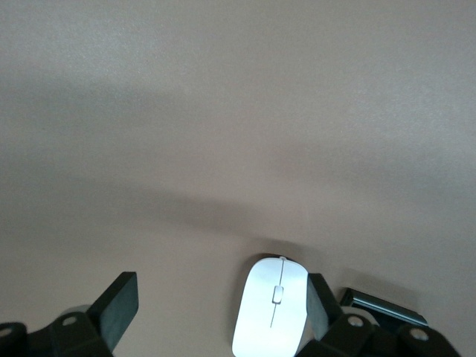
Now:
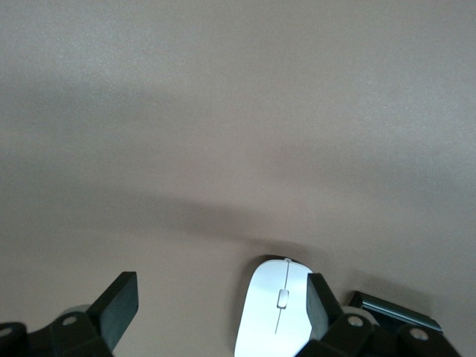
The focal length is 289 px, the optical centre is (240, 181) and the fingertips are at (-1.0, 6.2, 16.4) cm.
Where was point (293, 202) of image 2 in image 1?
[288, 203]
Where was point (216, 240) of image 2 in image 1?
[214, 238]
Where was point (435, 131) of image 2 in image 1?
[421, 137]
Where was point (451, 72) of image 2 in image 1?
[436, 82]
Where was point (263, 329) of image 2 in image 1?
[259, 323]
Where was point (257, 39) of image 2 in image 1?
[254, 51]
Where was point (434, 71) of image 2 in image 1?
[420, 81]
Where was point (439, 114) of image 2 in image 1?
[425, 121]
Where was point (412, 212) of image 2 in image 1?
[400, 213]
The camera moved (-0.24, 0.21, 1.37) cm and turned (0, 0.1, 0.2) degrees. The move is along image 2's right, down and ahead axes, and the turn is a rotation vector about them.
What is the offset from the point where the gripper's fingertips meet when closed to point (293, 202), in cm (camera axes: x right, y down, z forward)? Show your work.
Same point in image 1: (288, 203)
Lens distortion: small
With the camera's turn undone = (288, 203) rotated by (0, -0.1, -0.2) degrees = (288, 203)
Parallax in x = 288 - 293 = -5 px, too small to triangulate
Depth by eye ≈ 22.7 cm
Right of the camera = (x - centre x) · depth / focal length = (293 - 240) · 22.7 / 289 = 4.2 cm
Down from the camera = (y - centre y) · depth / focal length = (202 - 181) · 22.7 / 289 = 1.6 cm
From the fingertips = (right, down, depth) - fingertips = (4.2, 1.6, 22.7) - (-1.0, 6.2, 16.4) = (5.2, -4.6, 6.3) cm
If I closed now, would that point be between the fingertips? no
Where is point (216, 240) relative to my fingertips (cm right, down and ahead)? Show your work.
Same point in image 1: (214, 238)
Lens distortion: small
With the camera's turn undone = (214, 238) rotated by (0, -0.1, -0.2) degrees = (214, 238)
Parallax in x = 214 - 216 = -2 px, too small to triangulate
Depth by eye ≈ 23.9 cm
Right of the camera = (x - centre x) · depth / focal length = (216 - 240) · 23.9 / 289 = -2.0 cm
Down from the camera = (y - centre y) · depth / focal length = (240 - 181) · 23.9 / 289 = 4.9 cm
From the fingertips = (right, down, depth) - fingertips = (-2.0, 4.9, 23.9) - (-1.0, 6.2, 16.4) = (-1.0, -1.3, 7.5) cm
If I closed now, would that point be between the fingertips? no
